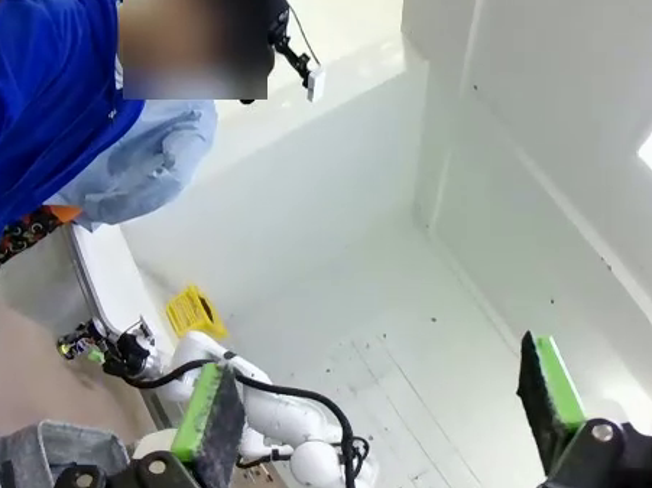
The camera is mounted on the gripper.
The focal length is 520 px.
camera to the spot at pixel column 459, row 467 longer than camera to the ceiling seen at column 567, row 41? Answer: yes
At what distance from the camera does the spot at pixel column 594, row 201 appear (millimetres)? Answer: 2020 millimetres
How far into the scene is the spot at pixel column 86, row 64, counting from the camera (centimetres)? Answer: 71.6 centimetres
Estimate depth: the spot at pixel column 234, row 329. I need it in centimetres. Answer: 418.3 centimetres
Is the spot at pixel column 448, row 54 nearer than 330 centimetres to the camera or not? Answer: yes
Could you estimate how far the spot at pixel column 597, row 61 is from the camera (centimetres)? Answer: 156.0 centimetres
